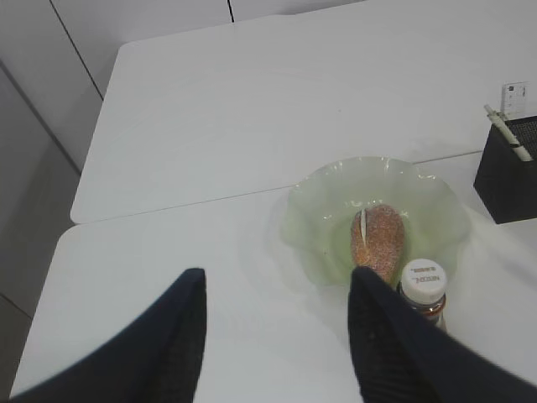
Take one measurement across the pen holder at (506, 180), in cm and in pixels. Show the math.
Actual size ≈ 10.8 cm
Opposite edges: (505, 138), (505, 222)
Size in pixels = 222 - 138 = 84 px
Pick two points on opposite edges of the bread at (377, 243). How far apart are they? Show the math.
Actual size ≈ 5.6 cm
Opposite edges: (351, 243), (403, 243)
Size in pixels = 403 - 351 = 52 px
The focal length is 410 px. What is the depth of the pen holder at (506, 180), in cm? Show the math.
Distance = focal length * actual size / size in pixels = 410 * 10.8 / 84 = 52.7 cm
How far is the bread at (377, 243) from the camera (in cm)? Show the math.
Distance = focal length * actual size / size in pixels = 410 * 5.6 / 52 = 44.2 cm
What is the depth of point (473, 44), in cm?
81.7
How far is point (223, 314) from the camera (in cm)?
49.8
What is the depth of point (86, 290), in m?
0.555
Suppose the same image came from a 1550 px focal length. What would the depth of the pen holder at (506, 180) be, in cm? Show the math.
Distance = focal length * actual size / size in pixels = 1550 * 10.8 / 84 = 199.3 cm
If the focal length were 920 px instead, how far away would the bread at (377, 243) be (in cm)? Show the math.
Distance = focal length * actual size / size in pixels = 920 * 5.6 / 52 = 99.1 cm
